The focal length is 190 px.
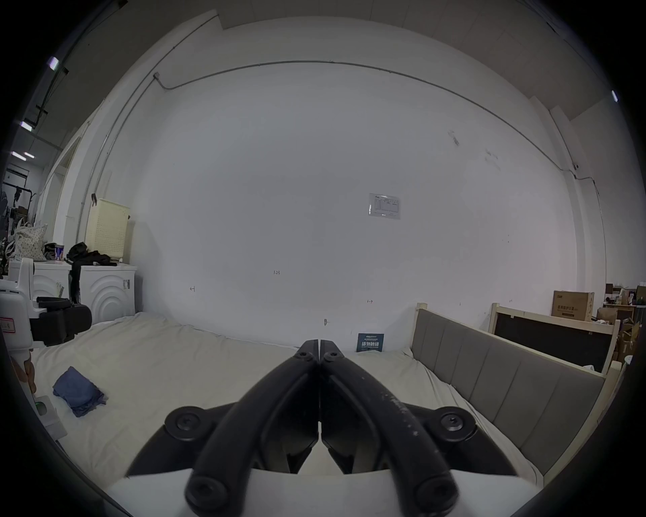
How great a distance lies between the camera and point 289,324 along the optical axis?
3.846 feet

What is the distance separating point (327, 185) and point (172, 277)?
4.482ft

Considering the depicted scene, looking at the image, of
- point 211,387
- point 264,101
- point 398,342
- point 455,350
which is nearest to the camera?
point 211,387

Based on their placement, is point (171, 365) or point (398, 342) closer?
point (171, 365)

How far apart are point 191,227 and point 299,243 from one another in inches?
33.62

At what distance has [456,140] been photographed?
1.249 meters

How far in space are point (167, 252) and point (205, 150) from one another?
2.936 feet

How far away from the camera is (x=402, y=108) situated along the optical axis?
1.255m

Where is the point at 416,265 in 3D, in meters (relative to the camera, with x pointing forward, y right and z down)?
(1.197, 0.634, 0.045)

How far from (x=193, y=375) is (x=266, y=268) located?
770mm

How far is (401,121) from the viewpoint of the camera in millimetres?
1250

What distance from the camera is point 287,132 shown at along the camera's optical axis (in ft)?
4.065

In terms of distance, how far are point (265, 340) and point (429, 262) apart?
48.75 inches

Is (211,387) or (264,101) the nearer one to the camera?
(211,387)

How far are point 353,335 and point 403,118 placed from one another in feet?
5.804

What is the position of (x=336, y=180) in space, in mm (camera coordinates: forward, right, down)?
(1226, 89, -535)

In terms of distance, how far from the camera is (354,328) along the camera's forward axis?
1.173 metres

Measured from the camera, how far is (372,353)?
1.092 metres

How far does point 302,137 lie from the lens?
4.061 ft

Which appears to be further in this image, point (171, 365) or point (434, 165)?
point (434, 165)

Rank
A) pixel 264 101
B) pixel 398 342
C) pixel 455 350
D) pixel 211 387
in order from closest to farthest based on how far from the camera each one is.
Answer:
pixel 211 387, pixel 455 350, pixel 398 342, pixel 264 101

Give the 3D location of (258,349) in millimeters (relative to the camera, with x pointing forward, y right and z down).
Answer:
(997, -375, 528)

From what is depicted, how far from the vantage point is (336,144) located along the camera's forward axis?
1237mm
